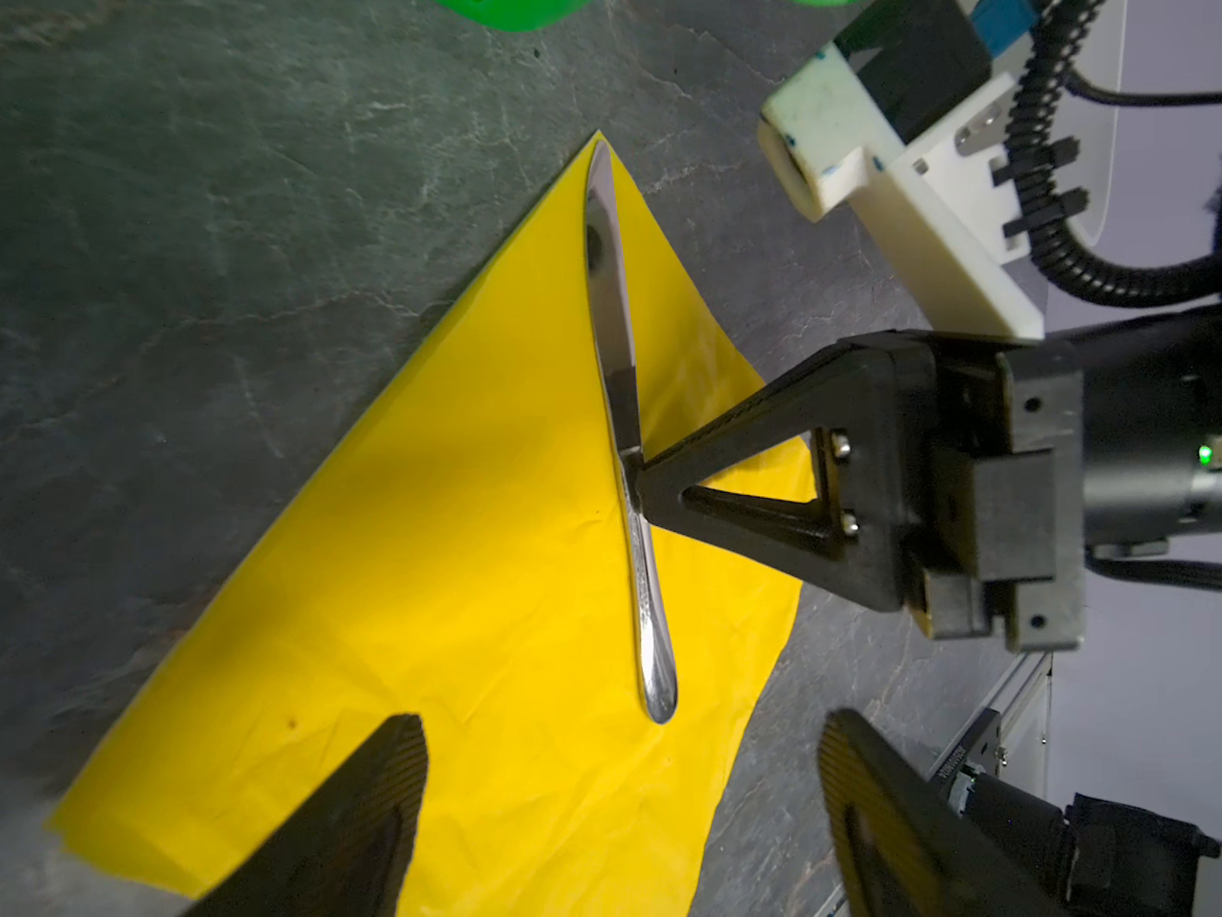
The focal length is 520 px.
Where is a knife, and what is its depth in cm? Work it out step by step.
Position in the image: (600, 212)
Edge pixels: (591, 160), (662, 723)
Apparent size = sqrt((662 - 591)^2 + (723 - 160)^2) = 567 px
Physical size: about 18.5 cm
Distance = focal length * physical size / apparent size = 520 * 18.5 / 567 = 17.0 cm
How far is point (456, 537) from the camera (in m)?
0.14
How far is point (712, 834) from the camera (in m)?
0.22
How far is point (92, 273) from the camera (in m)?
0.10
